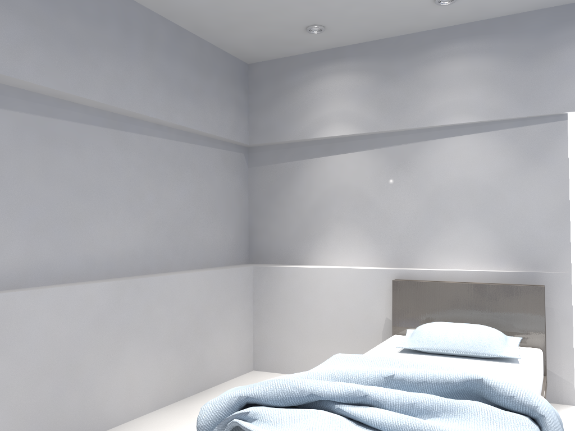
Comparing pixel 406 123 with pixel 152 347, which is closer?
pixel 152 347

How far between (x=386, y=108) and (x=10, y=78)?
2.64 m

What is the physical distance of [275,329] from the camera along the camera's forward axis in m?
4.23

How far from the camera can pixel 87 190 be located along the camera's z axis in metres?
3.11

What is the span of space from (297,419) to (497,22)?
10.4 ft

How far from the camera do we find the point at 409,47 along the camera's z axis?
3.92m

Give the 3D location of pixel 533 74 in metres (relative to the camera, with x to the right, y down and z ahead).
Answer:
(1.74, -0.99, 3.51)

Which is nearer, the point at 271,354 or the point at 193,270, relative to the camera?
the point at 193,270

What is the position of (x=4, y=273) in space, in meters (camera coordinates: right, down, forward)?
(-1.50, 0.31, 2.64)

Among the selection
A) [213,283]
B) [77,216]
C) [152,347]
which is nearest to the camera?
[77,216]

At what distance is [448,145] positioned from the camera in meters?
3.82

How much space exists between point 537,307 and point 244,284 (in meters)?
2.22

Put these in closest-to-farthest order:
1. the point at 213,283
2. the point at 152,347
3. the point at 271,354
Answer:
the point at 152,347
the point at 213,283
the point at 271,354

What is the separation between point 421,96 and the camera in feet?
12.7

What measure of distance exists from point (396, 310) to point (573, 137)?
2.25m

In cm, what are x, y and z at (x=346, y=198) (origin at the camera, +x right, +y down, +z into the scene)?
(50, -14, 422)

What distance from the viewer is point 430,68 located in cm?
384

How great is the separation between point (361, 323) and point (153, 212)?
1.82 m

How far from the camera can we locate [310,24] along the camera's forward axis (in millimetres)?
3731

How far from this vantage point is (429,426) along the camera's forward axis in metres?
1.72

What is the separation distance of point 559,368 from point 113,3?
151 inches

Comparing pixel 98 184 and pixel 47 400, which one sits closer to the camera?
pixel 47 400

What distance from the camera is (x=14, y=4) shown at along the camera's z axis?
2564 mm
